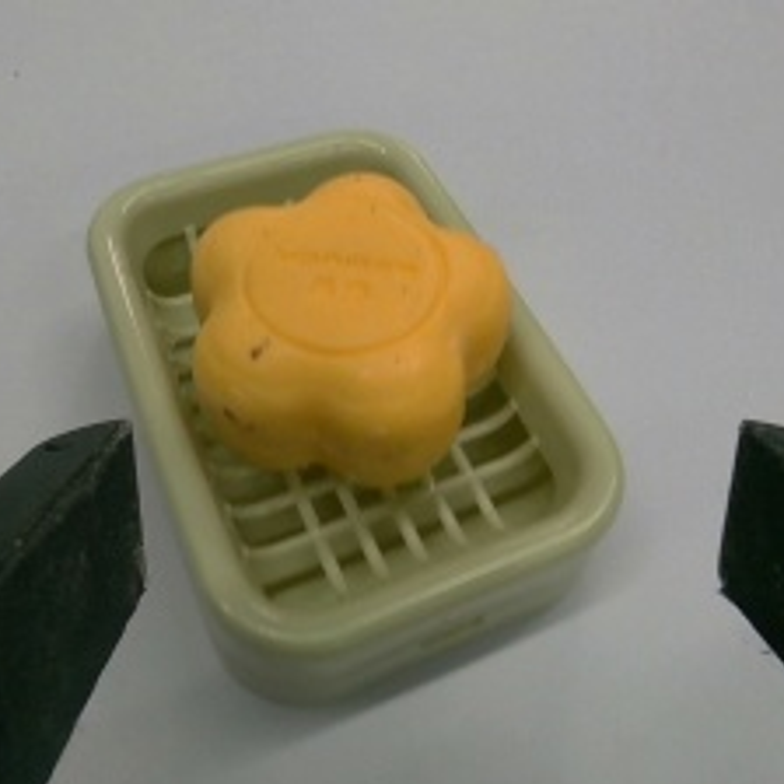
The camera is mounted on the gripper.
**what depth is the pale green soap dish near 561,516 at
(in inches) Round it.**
6 in.

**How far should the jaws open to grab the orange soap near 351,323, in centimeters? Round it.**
6 cm.

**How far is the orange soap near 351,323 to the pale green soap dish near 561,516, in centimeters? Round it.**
5 cm.

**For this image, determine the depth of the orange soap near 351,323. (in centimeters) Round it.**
14 cm.

